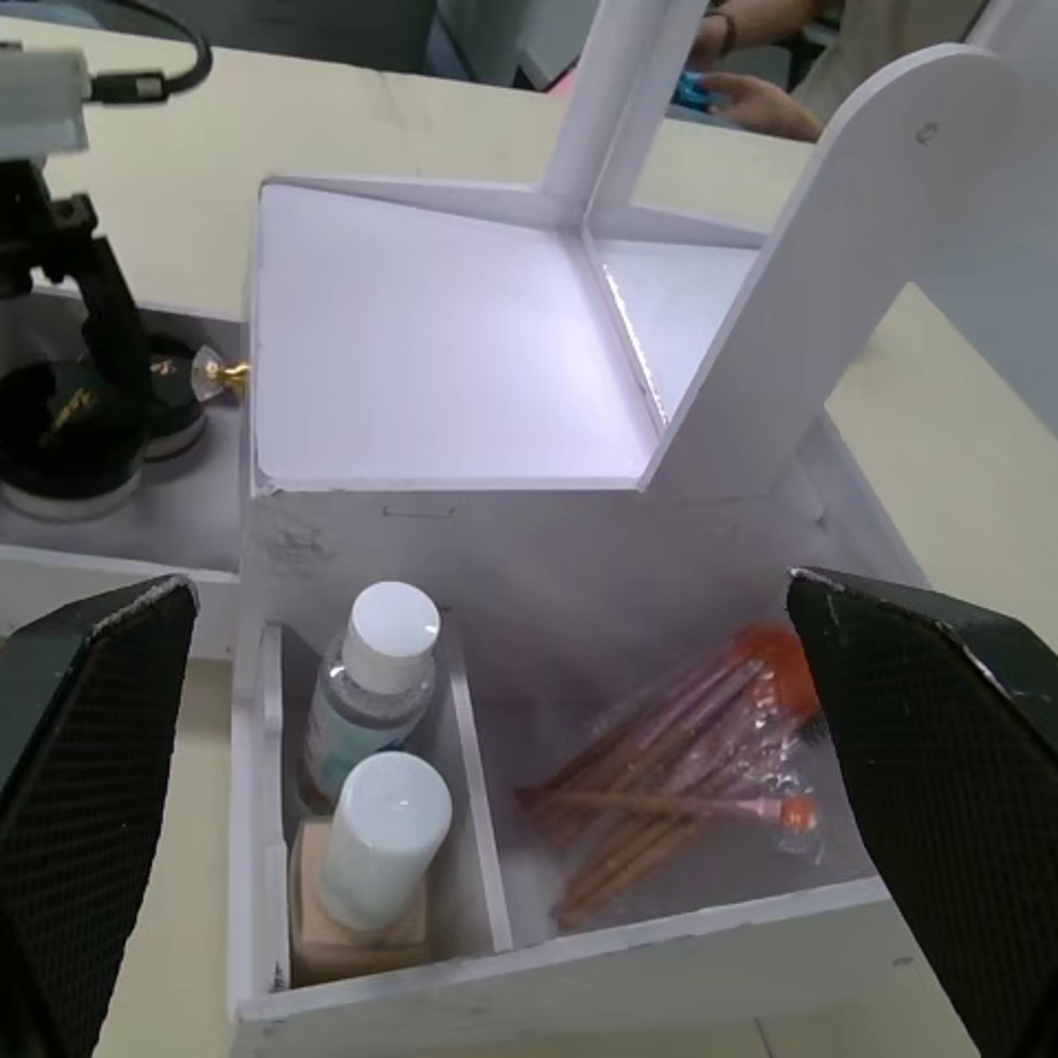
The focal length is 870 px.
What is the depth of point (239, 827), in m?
0.281
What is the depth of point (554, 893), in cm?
28.1
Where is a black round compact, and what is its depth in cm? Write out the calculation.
Location: (67, 439)
Endpoints: (65, 362), (65, 519)
Apparent size = 519 - 362 = 157 px
Real size ~ 5.9 cm
Depth = focal length * real size / apparent size = 870 * 5.9 / 157 = 32.7 cm
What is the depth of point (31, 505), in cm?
32.5
